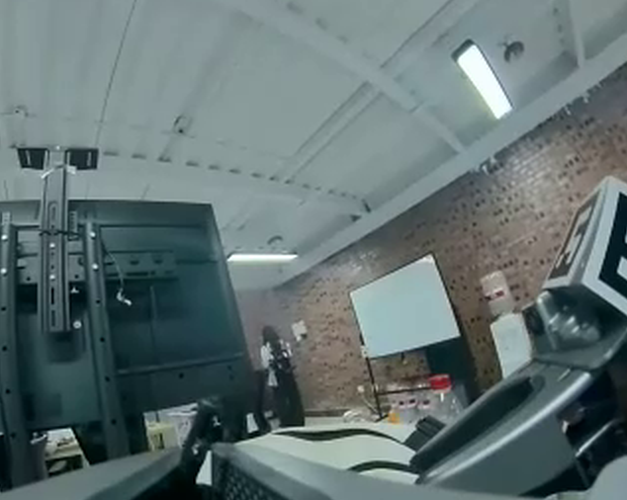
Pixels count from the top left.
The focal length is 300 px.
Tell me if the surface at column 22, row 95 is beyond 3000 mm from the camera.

No.

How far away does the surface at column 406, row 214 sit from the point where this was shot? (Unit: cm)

Approximately 436 cm.

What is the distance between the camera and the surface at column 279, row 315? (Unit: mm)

Approximately 5433 mm.

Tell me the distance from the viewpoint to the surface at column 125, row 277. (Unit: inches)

Approximately 26 in.

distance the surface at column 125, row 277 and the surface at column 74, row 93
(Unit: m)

Approximately 1.78 m.

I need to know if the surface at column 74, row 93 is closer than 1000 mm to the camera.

No.

